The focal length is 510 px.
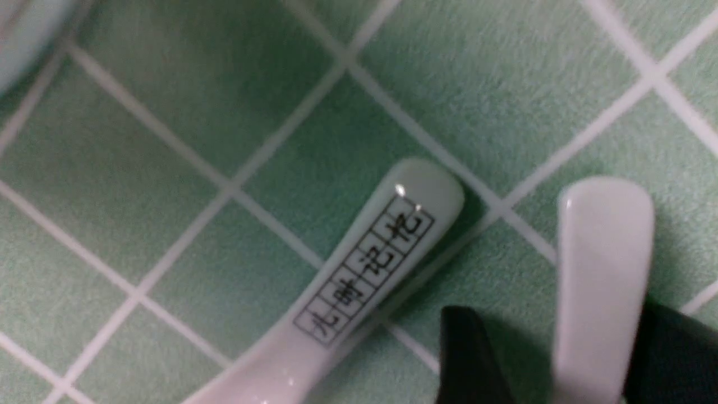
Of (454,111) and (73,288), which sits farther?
(73,288)

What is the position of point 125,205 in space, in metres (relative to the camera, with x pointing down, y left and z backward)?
(-0.002, 0.060, -0.125)

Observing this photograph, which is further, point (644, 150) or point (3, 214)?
point (3, 214)

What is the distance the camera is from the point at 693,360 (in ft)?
0.289

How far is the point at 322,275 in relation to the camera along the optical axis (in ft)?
0.384

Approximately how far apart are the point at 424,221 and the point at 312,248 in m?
0.030

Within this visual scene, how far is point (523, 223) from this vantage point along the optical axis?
0.116 meters

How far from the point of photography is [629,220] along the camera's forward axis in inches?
4.08

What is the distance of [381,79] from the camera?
4.33 inches

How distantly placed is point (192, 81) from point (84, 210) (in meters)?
0.044

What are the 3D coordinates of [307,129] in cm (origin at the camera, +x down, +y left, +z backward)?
(-1.9, 1.4, -11.5)

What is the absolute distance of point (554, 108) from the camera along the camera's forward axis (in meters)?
0.108

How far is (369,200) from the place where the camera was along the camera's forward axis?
11.4 centimetres

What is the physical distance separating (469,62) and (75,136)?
0.093m

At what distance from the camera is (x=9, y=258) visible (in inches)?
5.27

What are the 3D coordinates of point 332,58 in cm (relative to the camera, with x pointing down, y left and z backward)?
(-3.3, 0.8, -11.0)

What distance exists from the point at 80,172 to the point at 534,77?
10.7 cm

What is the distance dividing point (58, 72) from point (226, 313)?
69 mm

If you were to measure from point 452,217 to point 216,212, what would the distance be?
0.186 feet

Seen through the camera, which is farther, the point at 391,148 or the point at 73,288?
the point at 73,288

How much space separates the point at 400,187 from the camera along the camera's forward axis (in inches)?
4.33
